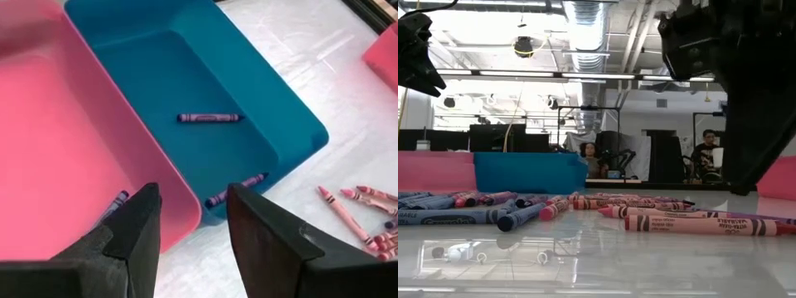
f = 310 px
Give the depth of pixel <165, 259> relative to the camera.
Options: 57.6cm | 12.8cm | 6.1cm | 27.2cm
27.2cm

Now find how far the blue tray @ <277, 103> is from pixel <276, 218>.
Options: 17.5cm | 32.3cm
32.3cm

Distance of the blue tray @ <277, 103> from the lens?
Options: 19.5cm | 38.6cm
38.6cm

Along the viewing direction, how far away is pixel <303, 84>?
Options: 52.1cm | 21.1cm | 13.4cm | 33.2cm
52.1cm

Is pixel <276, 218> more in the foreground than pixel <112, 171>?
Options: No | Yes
Yes

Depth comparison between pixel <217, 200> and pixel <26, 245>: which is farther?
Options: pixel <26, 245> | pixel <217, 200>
pixel <217, 200>

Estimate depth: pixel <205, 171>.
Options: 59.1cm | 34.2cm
34.2cm

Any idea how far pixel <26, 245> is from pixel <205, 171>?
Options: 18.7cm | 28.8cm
18.7cm

